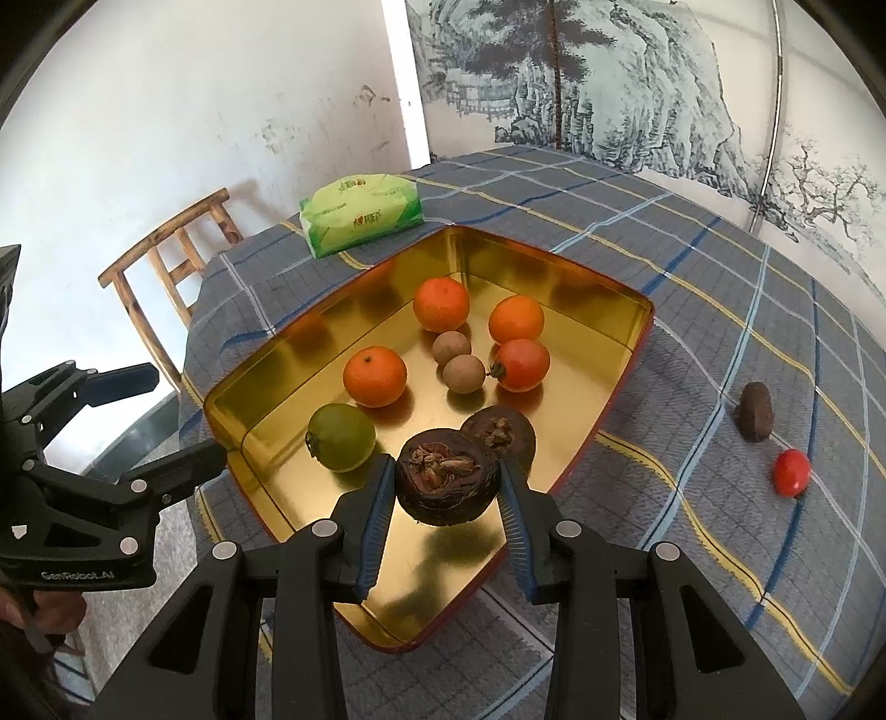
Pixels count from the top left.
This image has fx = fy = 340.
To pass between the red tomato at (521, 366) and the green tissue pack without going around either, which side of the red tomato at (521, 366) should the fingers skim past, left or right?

left

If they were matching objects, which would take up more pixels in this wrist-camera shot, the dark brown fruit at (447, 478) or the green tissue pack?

the dark brown fruit

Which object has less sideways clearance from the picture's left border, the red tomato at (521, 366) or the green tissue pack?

the green tissue pack

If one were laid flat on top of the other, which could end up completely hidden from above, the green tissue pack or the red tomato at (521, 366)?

the red tomato

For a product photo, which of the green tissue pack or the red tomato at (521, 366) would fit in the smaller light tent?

the red tomato

